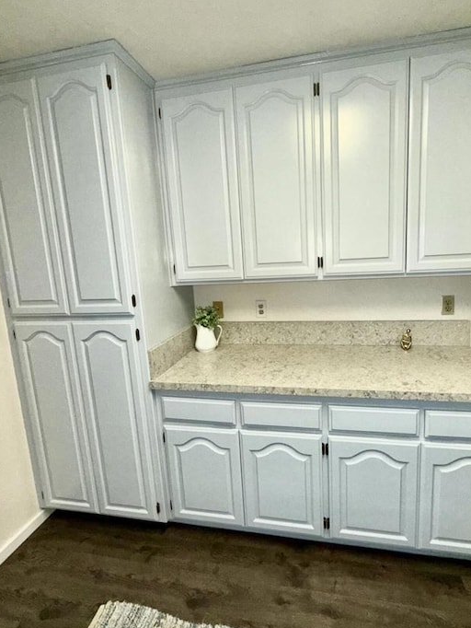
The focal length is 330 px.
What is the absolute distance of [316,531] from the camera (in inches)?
65.6

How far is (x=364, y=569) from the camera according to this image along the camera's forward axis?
1.59 meters

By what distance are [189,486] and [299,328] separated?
1.09 m

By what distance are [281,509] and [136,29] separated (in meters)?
2.29

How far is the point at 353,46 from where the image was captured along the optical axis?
1.50 m

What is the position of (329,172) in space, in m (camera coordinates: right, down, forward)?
(0.48, -0.72, 1.64)

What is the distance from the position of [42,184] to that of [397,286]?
1.97 metres

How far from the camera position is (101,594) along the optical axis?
1607mm

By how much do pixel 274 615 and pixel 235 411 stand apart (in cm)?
83

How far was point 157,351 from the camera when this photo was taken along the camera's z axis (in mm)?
1807

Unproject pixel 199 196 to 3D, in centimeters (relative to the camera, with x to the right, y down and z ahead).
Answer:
(-19, -65, 183)

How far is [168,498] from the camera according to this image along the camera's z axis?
188 centimetres

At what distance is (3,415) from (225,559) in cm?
138

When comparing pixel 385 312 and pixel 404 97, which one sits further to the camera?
pixel 385 312

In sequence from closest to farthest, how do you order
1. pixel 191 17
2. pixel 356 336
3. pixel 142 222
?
pixel 191 17, pixel 142 222, pixel 356 336

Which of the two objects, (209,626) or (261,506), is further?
(261,506)

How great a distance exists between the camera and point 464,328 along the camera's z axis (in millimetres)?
1835

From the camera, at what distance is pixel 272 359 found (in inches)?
75.5

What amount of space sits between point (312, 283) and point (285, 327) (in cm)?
33

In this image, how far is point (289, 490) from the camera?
1669 mm

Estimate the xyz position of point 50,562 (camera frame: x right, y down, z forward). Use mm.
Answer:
(-940, 1267, 1821)

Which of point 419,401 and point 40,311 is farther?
point 40,311

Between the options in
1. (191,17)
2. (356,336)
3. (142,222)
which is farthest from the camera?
(356,336)
